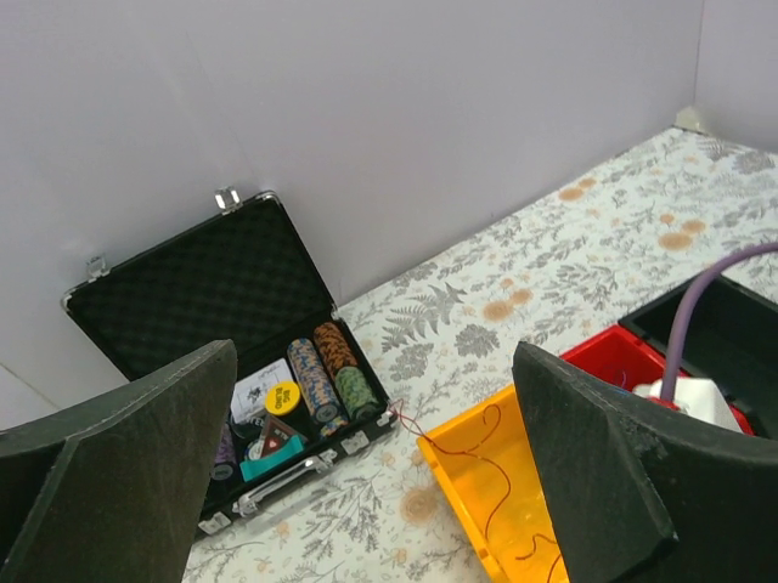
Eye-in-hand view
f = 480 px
**Question:** fingertips—the yellow bin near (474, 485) distance?
A) 67.1 inches B) 15.6 inches C) 32.4 inches D) 139.1 inches
**Answer:** B

